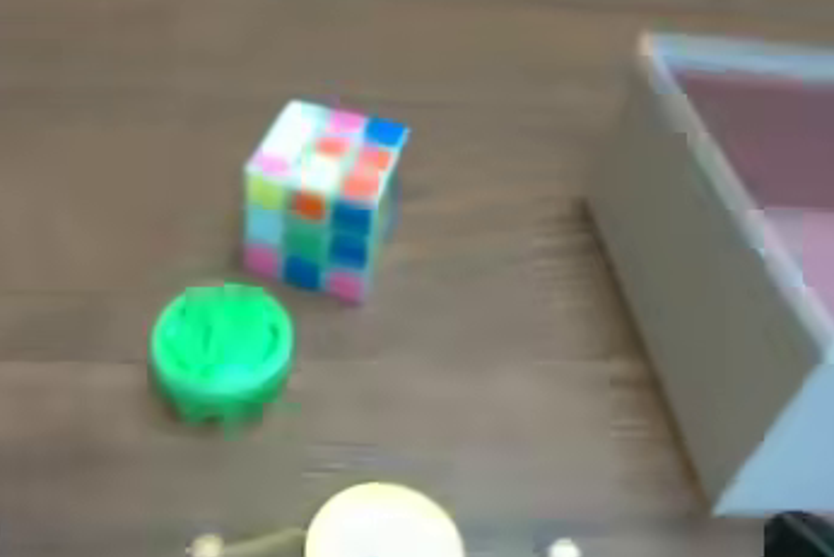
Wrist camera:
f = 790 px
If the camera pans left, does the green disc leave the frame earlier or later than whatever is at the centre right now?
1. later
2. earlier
1
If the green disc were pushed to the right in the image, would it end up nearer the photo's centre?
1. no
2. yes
2
